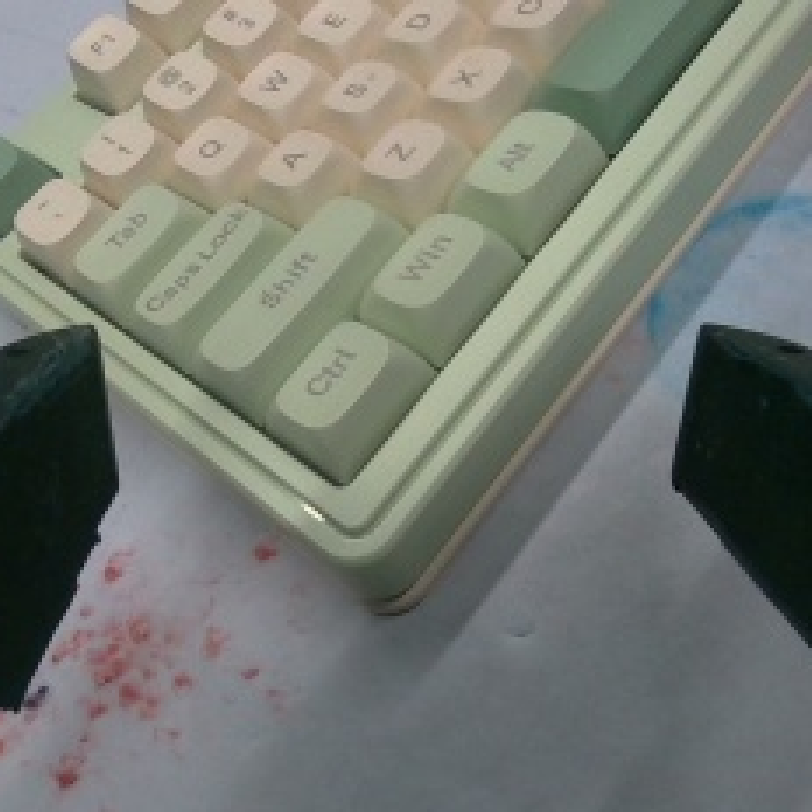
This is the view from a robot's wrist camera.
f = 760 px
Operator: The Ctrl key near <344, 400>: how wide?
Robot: About 17 mm.
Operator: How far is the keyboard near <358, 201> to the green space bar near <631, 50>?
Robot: About 51 mm.
